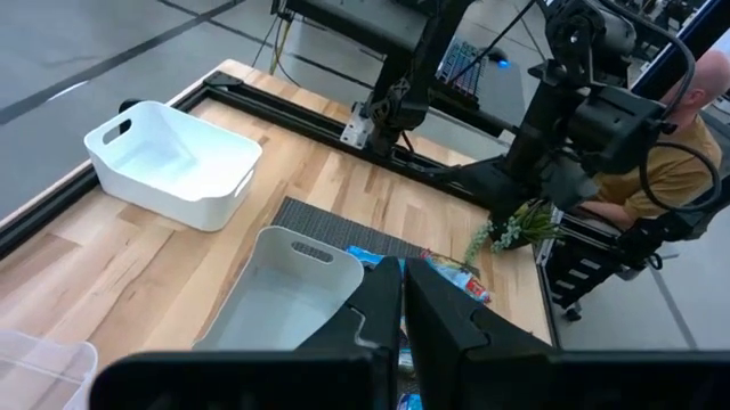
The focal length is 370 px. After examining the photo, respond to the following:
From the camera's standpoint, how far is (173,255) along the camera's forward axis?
0.600 meters

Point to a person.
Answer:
[673,154]

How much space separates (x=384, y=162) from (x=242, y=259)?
51.6 cm

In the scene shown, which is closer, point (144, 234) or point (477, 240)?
point (144, 234)

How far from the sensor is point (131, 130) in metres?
0.674

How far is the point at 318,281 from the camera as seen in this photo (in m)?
0.648

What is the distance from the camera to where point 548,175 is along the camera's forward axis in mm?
435

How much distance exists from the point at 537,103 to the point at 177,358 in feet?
1.497

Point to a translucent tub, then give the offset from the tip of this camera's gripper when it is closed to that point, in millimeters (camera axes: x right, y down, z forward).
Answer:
(46, 370), offset (-372, 163, 302)

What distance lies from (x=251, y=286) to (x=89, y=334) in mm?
220

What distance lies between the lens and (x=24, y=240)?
52.6 cm

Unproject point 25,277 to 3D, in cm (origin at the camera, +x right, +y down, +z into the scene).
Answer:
(-46.3, 9.2, 49.4)

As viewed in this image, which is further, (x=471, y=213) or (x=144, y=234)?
(x=471, y=213)

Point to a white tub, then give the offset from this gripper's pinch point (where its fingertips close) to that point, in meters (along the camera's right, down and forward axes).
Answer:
(171, 160), offset (-0.422, -0.122, 0.660)

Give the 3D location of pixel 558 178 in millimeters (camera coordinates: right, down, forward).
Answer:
(221, -36, 428)

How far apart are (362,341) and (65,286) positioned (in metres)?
0.615

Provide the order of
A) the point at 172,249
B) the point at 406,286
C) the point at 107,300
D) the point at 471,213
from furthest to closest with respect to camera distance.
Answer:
the point at 471,213 → the point at 172,249 → the point at 107,300 → the point at 406,286

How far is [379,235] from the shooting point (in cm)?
82.9

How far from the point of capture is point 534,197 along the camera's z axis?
0.461 m

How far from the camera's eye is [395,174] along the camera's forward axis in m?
1.019
